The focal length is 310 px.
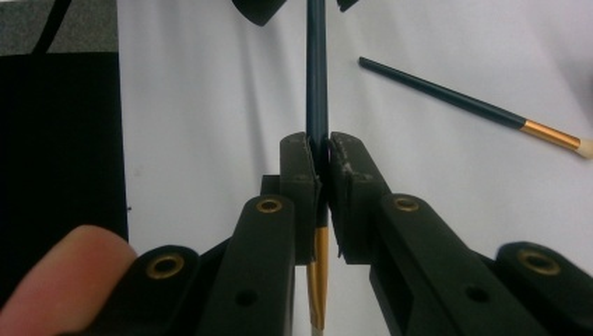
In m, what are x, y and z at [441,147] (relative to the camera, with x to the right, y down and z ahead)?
(0.088, -0.012, 0.183)

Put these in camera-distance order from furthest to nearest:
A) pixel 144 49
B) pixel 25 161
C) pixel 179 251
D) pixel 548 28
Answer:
pixel 548 28
pixel 144 49
pixel 25 161
pixel 179 251

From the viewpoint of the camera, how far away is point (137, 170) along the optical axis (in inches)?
6.64

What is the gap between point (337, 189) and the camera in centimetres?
8.7

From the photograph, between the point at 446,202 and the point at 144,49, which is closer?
the point at 446,202

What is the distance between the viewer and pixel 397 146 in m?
0.182

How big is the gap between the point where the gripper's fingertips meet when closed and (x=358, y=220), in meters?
0.034

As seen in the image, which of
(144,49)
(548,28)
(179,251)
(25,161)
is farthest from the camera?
(548,28)

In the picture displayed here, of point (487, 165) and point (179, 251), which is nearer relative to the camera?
point (179, 251)

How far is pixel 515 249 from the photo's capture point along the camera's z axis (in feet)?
0.204

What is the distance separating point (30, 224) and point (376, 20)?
0.801 feet

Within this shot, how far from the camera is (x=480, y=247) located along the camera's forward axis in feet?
0.540

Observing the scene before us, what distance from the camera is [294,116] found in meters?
0.184

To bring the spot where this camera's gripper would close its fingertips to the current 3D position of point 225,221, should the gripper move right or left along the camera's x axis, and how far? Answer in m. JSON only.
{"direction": "left", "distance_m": 0.046}

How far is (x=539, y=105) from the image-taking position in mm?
198

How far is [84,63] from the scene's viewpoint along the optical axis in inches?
7.67

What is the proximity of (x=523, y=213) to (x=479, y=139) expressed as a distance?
0.049m

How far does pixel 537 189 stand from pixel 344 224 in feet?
0.532

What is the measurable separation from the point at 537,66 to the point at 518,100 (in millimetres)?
35

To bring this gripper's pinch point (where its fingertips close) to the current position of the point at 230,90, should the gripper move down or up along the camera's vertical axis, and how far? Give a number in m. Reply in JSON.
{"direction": "up", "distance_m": 0.054}

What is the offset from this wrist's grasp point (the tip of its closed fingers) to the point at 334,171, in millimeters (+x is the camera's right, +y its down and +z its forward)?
(3, -5, -21)

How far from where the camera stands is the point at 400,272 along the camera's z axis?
0.064m

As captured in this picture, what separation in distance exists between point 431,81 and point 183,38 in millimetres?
163

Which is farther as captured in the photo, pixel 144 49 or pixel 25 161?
pixel 144 49

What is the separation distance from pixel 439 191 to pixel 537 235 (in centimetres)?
5.8

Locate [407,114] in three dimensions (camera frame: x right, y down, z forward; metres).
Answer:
(0.070, -0.033, 0.190)

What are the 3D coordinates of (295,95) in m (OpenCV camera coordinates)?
(0.000, -0.045, 0.189)
